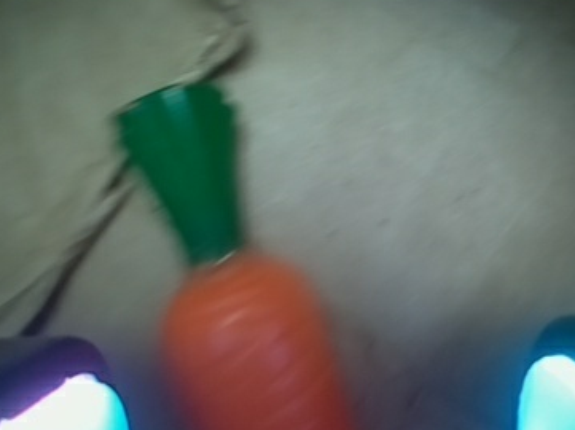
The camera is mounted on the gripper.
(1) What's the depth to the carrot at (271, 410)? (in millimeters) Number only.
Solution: 88
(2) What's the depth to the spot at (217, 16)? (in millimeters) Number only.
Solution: 111
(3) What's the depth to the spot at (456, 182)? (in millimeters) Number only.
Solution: 108
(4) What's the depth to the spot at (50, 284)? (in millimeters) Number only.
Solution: 111
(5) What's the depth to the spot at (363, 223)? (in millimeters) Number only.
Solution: 109
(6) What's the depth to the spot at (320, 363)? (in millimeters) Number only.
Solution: 92
